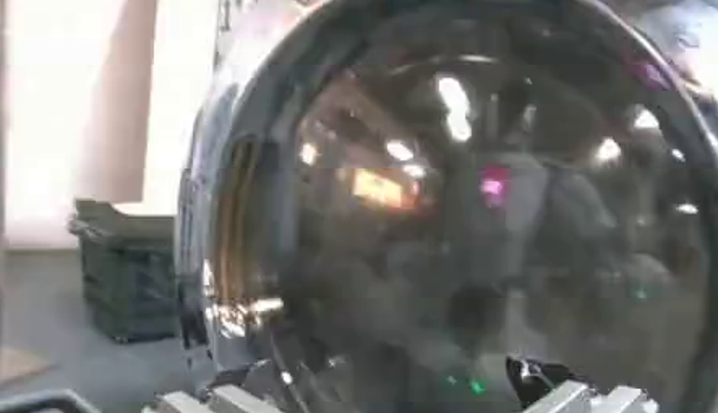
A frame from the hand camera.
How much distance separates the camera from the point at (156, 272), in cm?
About 165.0cm.
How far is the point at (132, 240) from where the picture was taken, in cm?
Its depth is about 158.4cm.
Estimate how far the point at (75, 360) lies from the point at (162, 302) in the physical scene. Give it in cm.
About 30.1cm apart.
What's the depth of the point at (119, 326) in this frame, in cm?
It's roughly 161.0cm from the lens.
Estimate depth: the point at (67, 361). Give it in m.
Roughly 1.459m from the viewpoint.
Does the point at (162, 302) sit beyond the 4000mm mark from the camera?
no
